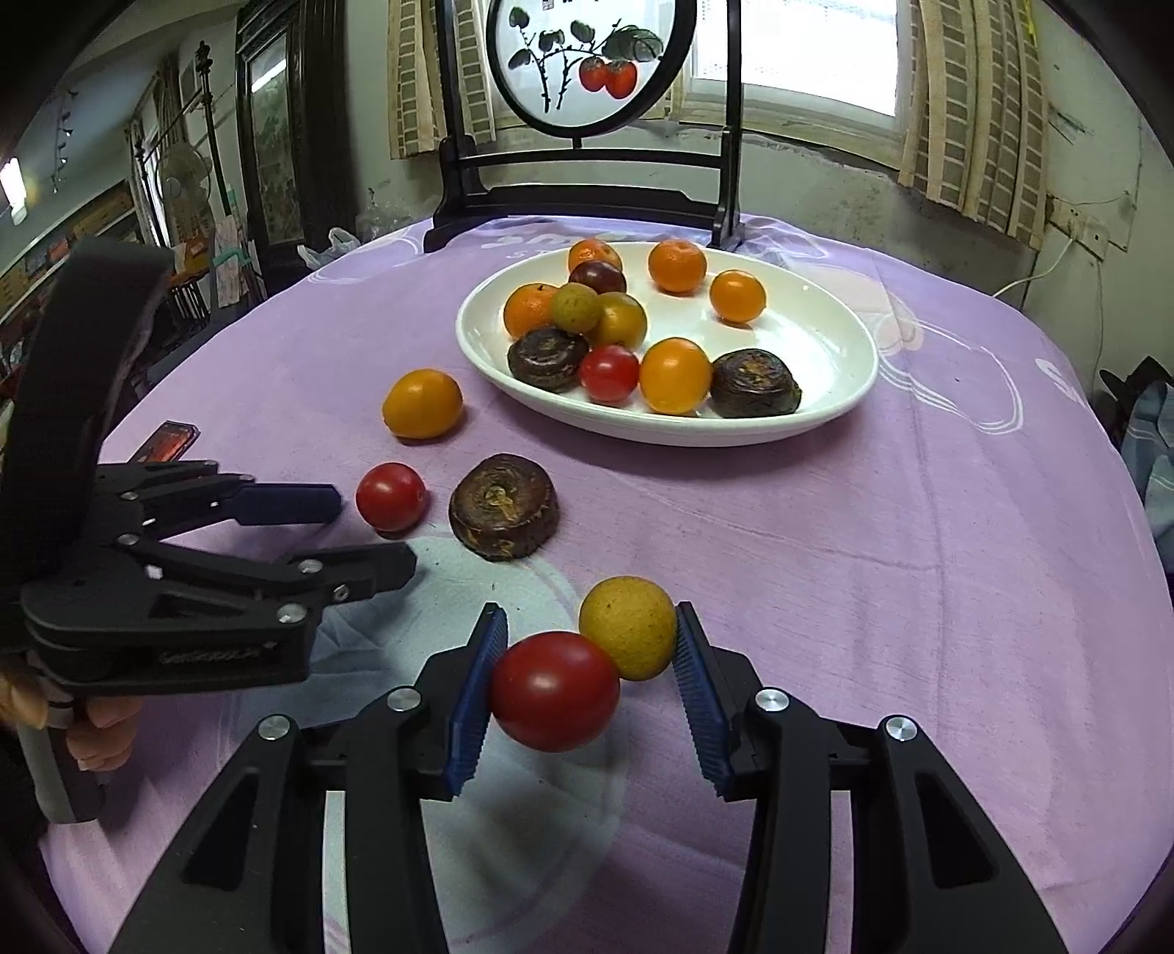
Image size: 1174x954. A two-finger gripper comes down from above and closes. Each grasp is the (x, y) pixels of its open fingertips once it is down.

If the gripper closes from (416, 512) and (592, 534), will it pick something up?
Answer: No

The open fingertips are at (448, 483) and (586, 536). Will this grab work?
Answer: Yes

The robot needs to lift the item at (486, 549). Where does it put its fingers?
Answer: [[459, 478], [573, 555]]

